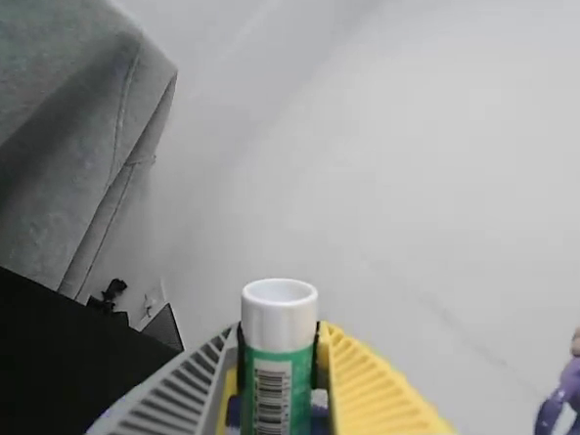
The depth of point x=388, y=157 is 106.2 cm.
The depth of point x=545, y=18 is 95.7 cm.
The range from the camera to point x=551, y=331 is 68.0 cm.
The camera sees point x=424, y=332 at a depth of 80.2 cm.
